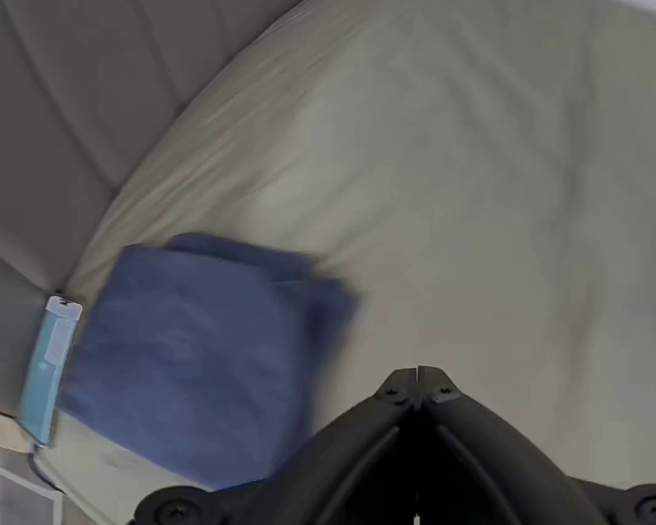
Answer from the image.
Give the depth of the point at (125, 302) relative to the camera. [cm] About 30.8 cm
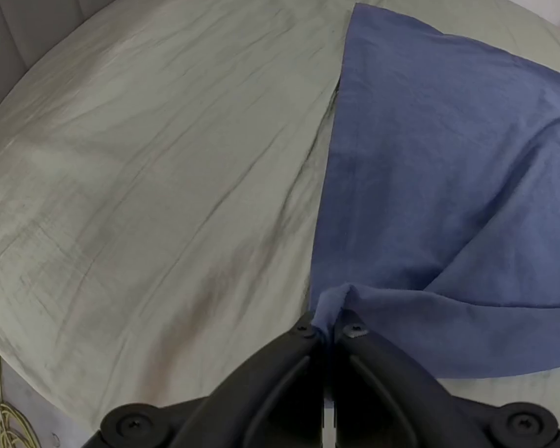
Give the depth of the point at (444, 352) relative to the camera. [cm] About 12.5 cm
